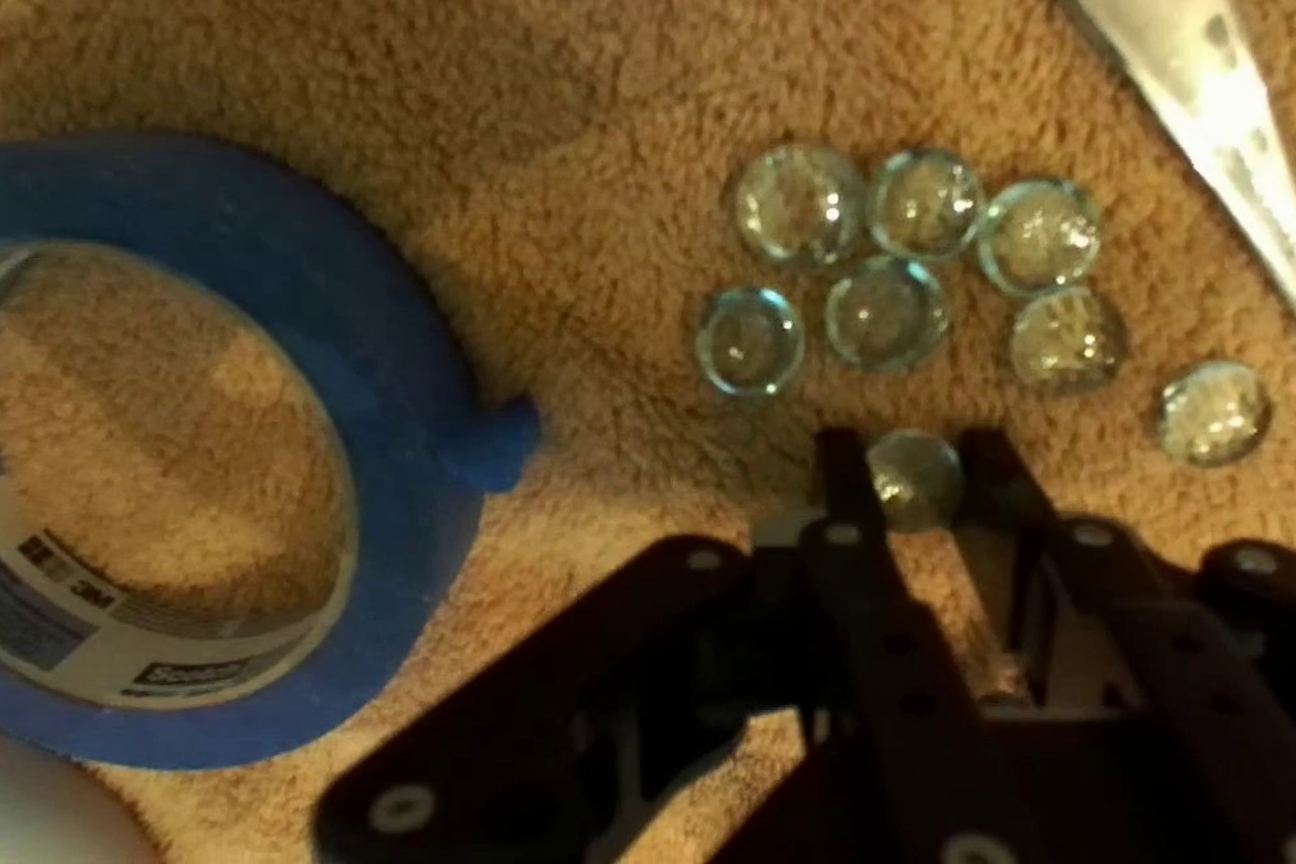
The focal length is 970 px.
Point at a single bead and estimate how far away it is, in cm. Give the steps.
Location: (1212, 414)
Edges: (1158, 413), (1270, 413)
Size in the image = 1270 - 1158 = 112 px
Real size ≈ 1.8 cm
Distance from the camera = focal length × real size / size in the image = 970 × 1.8 / 112 = 15.6 cm
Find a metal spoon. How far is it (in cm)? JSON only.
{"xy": [1263, 199], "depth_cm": 15.0}
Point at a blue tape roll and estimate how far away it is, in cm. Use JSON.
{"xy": [402, 337], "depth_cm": 14.8}
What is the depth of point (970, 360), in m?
0.162
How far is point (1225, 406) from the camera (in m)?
0.163
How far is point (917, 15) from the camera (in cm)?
14.3
